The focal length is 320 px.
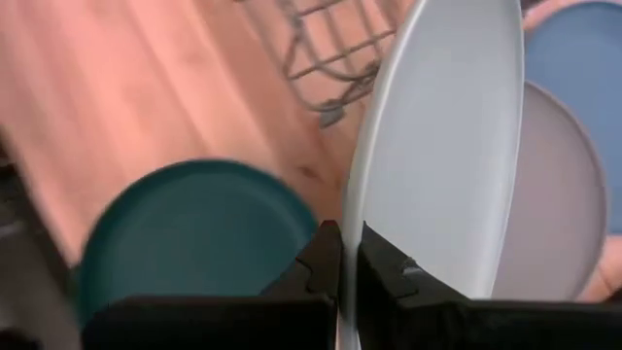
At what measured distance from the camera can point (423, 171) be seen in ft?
0.461

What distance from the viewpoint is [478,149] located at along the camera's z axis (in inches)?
6.65

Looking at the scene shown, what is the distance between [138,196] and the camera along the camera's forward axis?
0.877ft

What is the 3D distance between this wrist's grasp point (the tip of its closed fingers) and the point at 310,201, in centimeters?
19.8

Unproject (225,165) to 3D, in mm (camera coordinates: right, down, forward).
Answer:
(-77, -9, 278)

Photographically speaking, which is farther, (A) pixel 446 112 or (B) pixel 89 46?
(B) pixel 89 46

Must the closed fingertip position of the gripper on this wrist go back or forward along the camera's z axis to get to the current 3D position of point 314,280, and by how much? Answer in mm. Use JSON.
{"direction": "back", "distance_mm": 46}

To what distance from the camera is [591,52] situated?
37.2 cm

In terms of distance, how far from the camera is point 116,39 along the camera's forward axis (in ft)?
0.940

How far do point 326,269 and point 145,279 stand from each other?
0.263m

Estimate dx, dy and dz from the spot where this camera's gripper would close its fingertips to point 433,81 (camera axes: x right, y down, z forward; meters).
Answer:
(0.041, -0.059, 0.024)

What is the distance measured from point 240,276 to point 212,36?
229 mm

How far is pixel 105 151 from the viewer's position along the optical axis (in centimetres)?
27.9

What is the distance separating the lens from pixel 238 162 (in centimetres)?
27.7

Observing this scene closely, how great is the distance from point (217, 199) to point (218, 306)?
10.38 inches

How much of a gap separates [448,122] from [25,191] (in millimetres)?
337

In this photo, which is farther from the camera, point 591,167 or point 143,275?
point 591,167

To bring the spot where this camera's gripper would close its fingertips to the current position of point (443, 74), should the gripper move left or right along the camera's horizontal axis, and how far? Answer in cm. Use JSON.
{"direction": "right", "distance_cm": 4.7}

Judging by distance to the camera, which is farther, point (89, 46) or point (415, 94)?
point (89, 46)

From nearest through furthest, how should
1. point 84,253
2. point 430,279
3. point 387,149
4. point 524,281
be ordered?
point 430,279
point 387,149
point 84,253
point 524,281

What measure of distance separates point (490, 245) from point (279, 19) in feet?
0.897

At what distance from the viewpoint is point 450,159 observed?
153mm

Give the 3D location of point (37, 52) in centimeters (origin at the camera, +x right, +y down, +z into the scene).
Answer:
(-24.3, -10.8, 27.4)

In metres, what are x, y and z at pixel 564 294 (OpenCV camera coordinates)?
(0.261, 0.123, 0.323)

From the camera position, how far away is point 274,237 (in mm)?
293

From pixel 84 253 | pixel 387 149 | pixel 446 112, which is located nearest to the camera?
pixel 387 149

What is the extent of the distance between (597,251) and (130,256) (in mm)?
462
